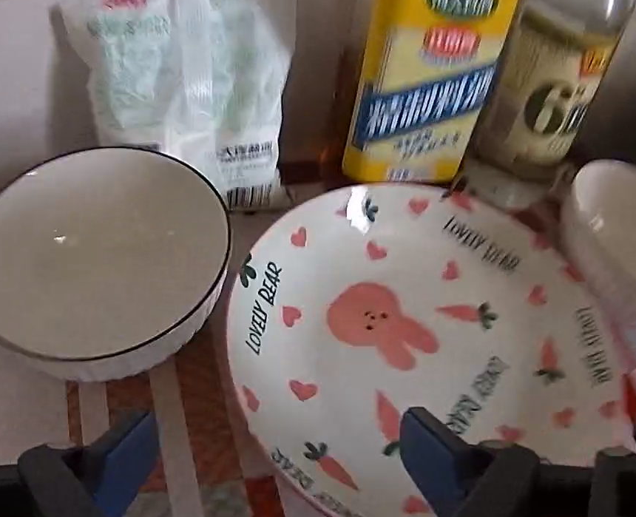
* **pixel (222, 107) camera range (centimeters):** 27.6
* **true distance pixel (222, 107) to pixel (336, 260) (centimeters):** 10.0
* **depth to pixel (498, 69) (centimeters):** 31.0
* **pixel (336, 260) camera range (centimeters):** 29.3
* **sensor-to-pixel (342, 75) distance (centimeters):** 29.3
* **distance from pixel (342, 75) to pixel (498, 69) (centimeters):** 9.9
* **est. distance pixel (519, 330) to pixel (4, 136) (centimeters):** 31.6
